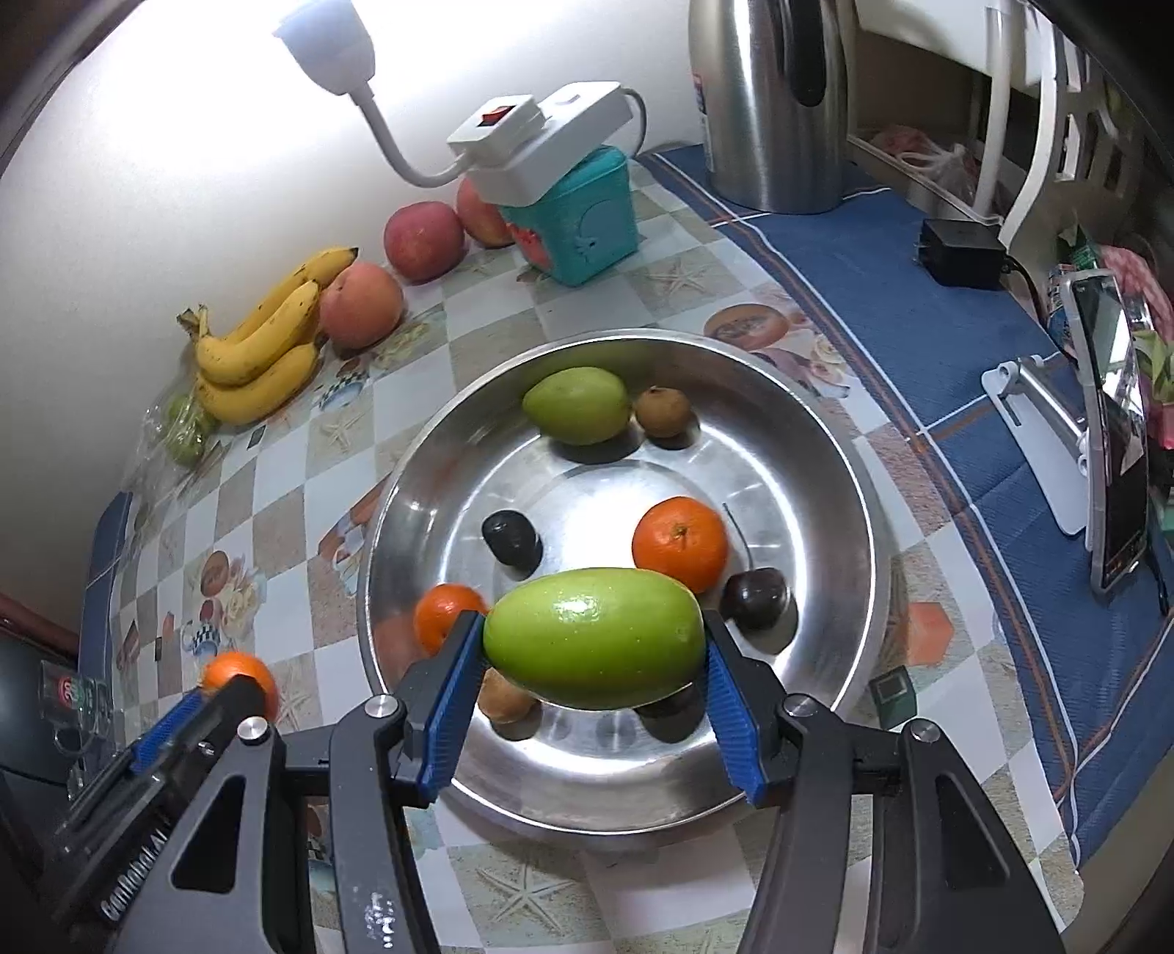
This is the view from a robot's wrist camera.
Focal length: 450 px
1. Which would the camera see as farther away: the oval green fruit at pixel (609, 637) or the steel bowl?
steel bowl
